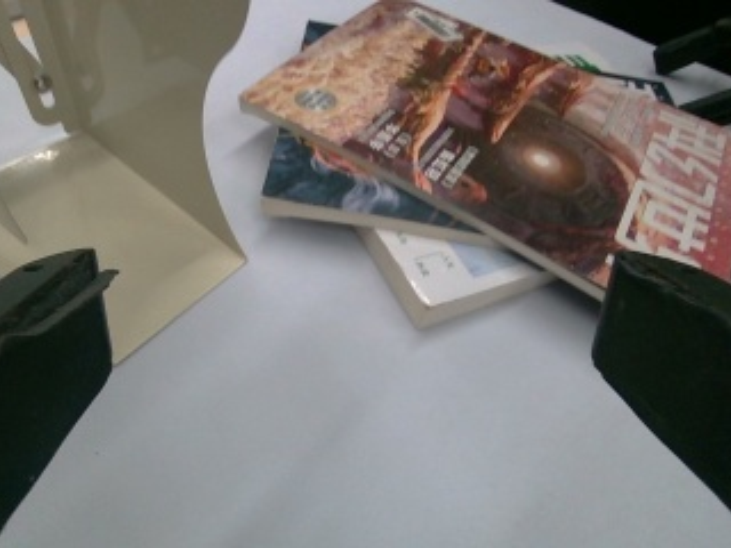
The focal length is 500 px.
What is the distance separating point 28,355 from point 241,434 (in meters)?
0.142

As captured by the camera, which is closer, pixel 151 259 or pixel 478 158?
pixel 151 259

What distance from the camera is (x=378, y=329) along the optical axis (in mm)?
232

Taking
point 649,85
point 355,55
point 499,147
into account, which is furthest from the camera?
point 649,85

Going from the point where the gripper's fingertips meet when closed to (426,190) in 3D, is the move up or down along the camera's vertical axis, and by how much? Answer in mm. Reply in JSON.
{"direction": "up", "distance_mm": 43}

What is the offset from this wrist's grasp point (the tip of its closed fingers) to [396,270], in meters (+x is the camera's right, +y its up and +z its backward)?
(0.015, 0.003, -0.126)

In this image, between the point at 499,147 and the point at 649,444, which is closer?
the point at 649,444

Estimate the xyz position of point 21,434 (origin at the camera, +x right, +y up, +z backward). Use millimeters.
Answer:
(-44, -21, -59)

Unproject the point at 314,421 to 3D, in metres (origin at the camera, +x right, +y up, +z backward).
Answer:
(-0.021, -0.060, -0.200)

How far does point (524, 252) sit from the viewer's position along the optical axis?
24.2 centimetres

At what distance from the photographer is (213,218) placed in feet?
0.778

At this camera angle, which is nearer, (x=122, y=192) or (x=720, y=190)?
(x=122, y=192)

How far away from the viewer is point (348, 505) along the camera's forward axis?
0.602 feet

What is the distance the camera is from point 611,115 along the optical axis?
32.4 cm

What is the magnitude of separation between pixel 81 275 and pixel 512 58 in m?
0.342

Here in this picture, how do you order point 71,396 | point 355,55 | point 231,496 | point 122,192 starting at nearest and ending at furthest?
point 71,396 < point 231,496 < point 122,192 < point 355,55

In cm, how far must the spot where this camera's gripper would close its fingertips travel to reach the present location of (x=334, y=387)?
11.0

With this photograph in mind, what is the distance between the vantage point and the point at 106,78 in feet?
0.724

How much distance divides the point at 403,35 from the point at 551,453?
27.5cm

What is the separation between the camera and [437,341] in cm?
23.4

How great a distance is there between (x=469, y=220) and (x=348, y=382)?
0.099 metres

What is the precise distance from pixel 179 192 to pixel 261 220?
0.044 m

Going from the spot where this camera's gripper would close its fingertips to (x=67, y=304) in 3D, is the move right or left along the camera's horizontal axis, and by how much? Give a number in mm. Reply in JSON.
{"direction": "left", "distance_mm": 44}

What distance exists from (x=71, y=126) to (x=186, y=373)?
0.547ft

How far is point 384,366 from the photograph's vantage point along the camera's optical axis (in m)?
0.221

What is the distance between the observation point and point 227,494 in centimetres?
17.7

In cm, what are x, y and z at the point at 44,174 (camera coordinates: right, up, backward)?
(-17.2, 5.3, -24.9)
